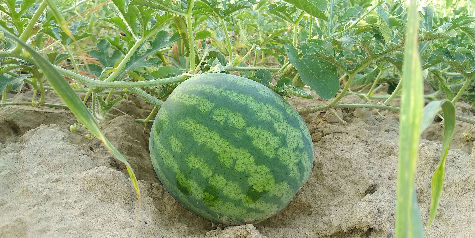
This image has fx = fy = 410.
Measure the width of the watermelon from the image. Answer in centimeters. Leave out the unit.
=> 21.5
How much length does the watermelon leaf at (315, 72) have in centimeters? Leave out the unit.
=> 11.3
What does the watermelon leaf at (315, 72) measure across in centimeters? Leave out the unit.
=> 4.9
Measure how far the watermelon leaf at (315, 72) and the grass blade at (443, 155) are from each other. Answer in centimeters. Leave out the unit.
=> 26.7
What's the camera's distance to the watermelon in centimeters? Leave out the unit.
=> 52.0
